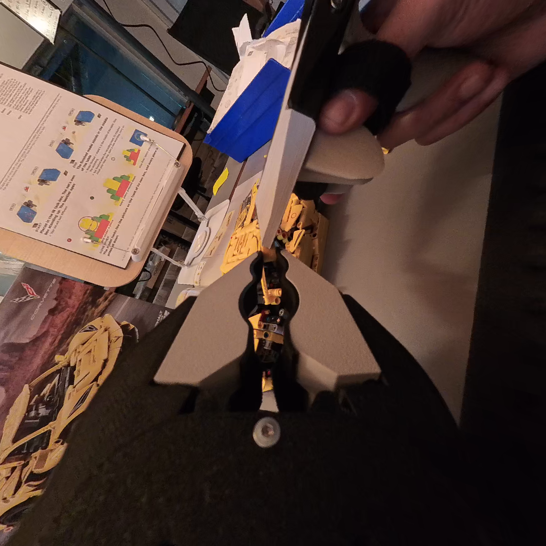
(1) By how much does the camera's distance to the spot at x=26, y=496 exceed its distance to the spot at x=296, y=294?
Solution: Roughly 231 mm
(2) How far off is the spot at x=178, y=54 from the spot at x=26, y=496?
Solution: Roughly 5348 mm
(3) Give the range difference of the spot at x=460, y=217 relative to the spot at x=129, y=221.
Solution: Roughly -270 mm
